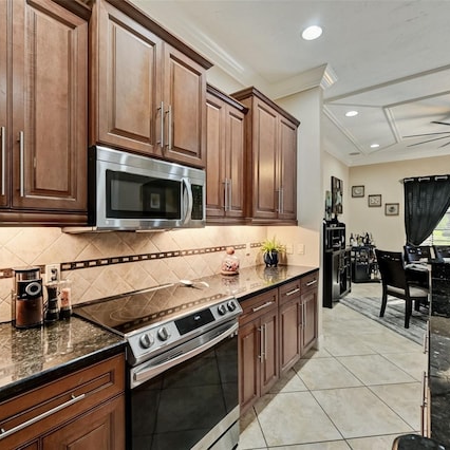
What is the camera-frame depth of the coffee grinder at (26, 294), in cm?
131.3
